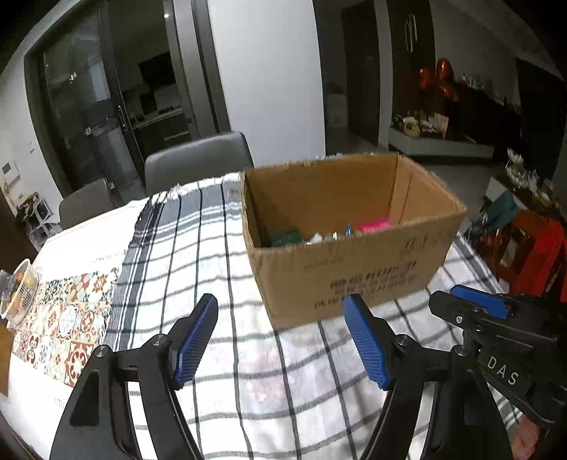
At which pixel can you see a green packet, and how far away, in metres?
[283, 238], 0.336 metres

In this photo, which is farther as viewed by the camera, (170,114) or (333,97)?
(333,97)

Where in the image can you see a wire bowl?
(19, 293)

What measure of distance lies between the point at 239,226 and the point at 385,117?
2543 mm

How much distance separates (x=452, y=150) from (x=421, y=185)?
260.2 cm

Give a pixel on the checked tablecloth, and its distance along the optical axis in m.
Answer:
[212, 247], 0.390 m

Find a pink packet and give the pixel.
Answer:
(372,224)

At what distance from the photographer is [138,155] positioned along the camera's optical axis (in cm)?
121.3

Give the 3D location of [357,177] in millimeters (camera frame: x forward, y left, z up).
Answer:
(285, -108, 90)

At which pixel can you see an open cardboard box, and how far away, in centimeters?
(354, 268), 18.8 centimeters

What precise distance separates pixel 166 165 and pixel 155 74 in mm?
3196

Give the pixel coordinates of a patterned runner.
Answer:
[63,318]

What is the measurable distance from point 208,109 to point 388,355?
1467mm

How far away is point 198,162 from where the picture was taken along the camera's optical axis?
616mm

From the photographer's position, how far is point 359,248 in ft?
0.554

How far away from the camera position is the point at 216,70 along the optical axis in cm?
91.0

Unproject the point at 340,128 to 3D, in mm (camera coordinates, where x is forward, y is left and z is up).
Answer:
(3103, -961, 1817)

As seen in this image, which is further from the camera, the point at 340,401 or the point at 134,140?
the point at 134,140

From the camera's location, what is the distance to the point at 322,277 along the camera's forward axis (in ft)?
0.619

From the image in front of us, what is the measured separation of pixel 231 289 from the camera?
1.043 ft

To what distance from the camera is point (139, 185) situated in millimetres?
1392

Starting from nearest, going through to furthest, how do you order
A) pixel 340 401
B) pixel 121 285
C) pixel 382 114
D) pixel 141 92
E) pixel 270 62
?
1. pixel 340 401
2. pixel 121 285
3. pixel 270 62
4. pixel 382 114
5. pixel 141 92

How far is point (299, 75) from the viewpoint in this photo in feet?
3.277
